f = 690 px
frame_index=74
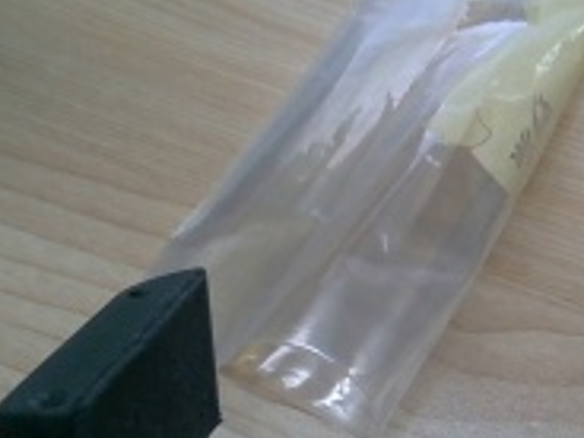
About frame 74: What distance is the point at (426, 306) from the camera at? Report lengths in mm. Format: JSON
{"value_mm": 145}
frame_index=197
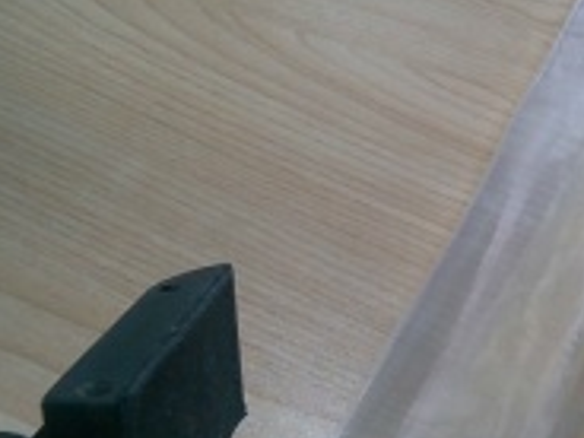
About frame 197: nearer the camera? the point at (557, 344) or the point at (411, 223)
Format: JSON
{"value": "point at (557, 344)"}
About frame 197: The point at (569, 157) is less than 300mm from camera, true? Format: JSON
{"value": true}
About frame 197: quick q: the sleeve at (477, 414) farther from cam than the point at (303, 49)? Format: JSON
{"value": false}
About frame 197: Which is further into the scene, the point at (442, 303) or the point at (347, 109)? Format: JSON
{"value": "point at (347, 109)"}
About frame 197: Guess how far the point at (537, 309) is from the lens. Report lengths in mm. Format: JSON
{"value_mm": 138}
